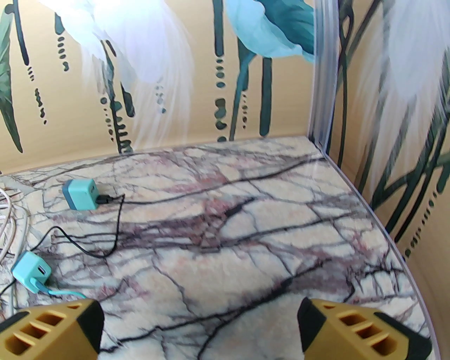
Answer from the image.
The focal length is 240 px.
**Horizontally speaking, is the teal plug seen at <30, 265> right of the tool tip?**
No

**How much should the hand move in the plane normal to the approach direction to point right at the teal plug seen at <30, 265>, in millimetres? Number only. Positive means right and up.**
(-187, -80)

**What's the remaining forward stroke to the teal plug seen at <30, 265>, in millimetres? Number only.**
68

